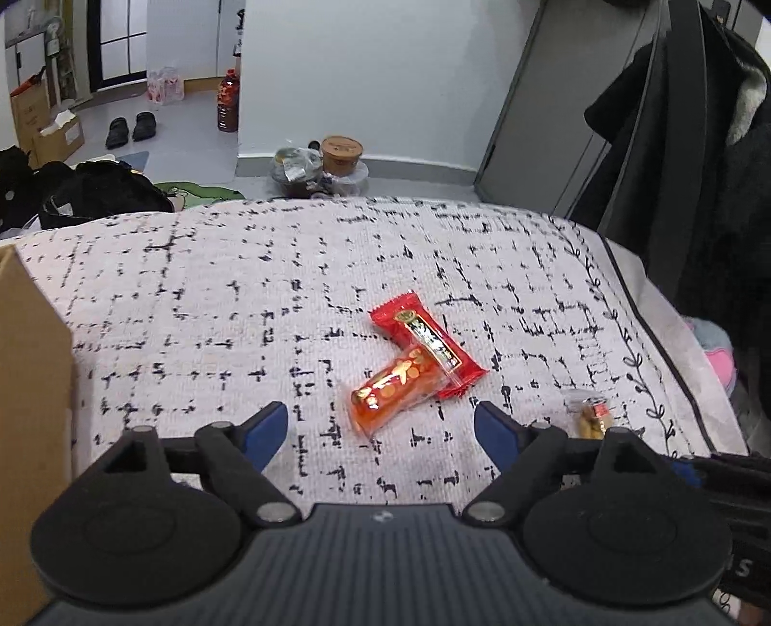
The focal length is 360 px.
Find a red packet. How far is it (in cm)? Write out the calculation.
Location: (403, 316)
Endpoints: (387, 301), (467, 389)
Apparent size = √((467 - 387)² + (389 - 301)²) = 119 px
Physical size ≈ 7.1 cm
Distance from the camera = focal length · physical size / apparent size = 360 · 7.1 / 119 = 21.5 cm
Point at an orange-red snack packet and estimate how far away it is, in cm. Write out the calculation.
Location: (413, 377)
Endpoints: (353, 423), (434, 359)
Apparent size = √((434 - 353)² + (423 - 359)²) = 103 px
Physical size ≈ 5.4 cm
Distance from the camera = focal length · physical size / apparent size = 360 · 5.4 / 103 = 18.9 cm
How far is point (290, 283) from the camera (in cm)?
23.0
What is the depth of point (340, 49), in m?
0.880
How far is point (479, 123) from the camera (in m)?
1.168
